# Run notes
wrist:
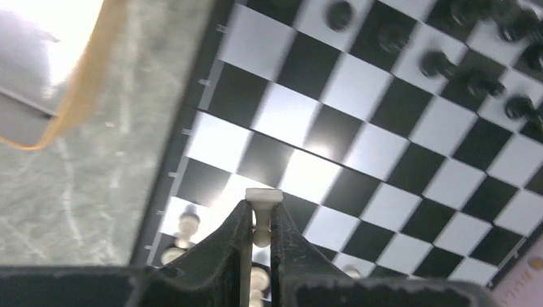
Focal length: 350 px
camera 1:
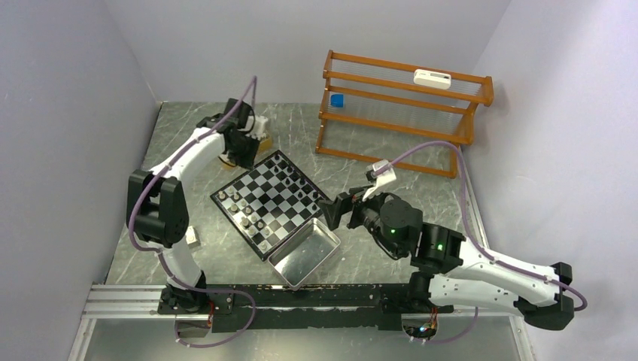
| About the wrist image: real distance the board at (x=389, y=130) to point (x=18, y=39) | 22.8 centimeters |
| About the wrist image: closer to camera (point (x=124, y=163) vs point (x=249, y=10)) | point (x=249, y=10) |
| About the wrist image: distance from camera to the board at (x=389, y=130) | 21.8 centimeters |
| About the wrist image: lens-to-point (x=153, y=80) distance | 21.9 centimeters |
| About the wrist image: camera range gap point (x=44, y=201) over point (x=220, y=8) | 6.3 centimeters |
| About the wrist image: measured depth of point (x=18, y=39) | 20.7 centimeters |
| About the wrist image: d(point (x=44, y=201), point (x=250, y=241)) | 22.3 centimeters |
